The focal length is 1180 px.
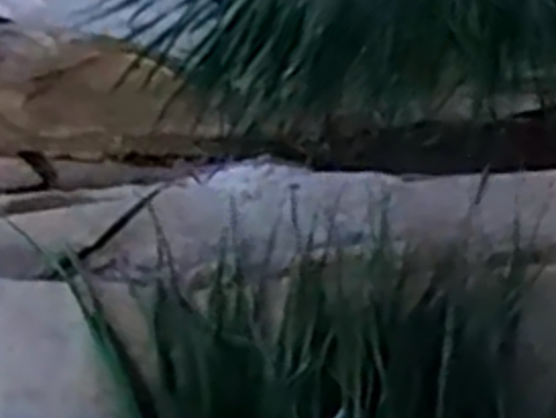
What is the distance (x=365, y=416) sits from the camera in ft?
2.592

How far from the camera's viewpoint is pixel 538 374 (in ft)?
2.629

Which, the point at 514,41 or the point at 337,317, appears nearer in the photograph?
the point at 337,317

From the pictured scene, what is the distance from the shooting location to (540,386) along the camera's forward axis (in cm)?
79.3

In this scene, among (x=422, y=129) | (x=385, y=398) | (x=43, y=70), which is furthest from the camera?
(x=43, y=70)

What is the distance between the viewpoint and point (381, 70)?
1058 millimetres

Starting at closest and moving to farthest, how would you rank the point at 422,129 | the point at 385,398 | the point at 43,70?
1. the point at 385,398
2. the point at 422,129
3. the point at 43,70

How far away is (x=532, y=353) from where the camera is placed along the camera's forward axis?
81.5 centimetres

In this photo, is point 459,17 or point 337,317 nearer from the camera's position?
point 337,317

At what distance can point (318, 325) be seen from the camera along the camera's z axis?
0.857 meters

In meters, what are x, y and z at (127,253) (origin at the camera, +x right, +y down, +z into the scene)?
(-0.113, 0.033, 0.948)

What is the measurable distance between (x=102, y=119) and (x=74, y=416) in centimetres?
37.2

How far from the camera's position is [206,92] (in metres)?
1.083

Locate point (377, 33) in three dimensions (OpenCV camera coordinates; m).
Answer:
(0.088, -0.157, 1.057)

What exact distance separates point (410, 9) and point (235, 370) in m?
0.388

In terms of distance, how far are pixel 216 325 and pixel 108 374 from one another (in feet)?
0.262

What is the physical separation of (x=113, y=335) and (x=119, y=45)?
0.354 m

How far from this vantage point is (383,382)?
31.84 inches

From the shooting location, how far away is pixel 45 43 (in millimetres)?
1122

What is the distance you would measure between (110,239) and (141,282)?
8.0cm

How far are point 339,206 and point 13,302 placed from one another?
0.803ft

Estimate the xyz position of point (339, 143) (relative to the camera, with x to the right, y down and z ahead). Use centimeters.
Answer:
(5.4, -5.8, 106.5)

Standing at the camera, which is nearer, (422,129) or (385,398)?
(385,398)
